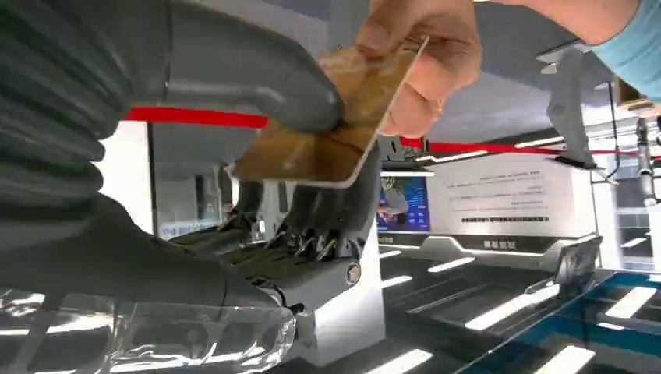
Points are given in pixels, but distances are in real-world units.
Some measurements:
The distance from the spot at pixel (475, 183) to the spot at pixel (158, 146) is 5.4 m.
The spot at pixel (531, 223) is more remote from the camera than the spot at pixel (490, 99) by 2.0 m.
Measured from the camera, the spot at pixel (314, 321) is 3.3 m away.
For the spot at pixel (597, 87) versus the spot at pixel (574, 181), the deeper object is the spot at pixel (574, 181).
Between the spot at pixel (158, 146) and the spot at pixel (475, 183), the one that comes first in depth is the spot at pixel (158, 146).
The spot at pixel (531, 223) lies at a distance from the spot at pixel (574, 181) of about 0.9 m.
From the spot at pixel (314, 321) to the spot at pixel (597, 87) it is 3.8 m.
